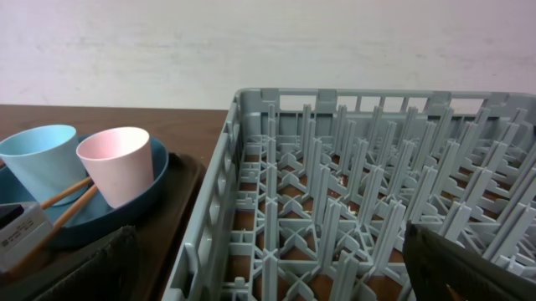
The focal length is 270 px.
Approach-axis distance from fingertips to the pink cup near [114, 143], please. Around 23.2 centimeters to go.
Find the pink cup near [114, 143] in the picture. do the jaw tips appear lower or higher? In the picture, the jaw tips appear lower than the pink cup near [114, 143].
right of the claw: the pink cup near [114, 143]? No.
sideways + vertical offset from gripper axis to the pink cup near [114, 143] Shift 18.7 centimeters to the left and 6.0 centimeters down.
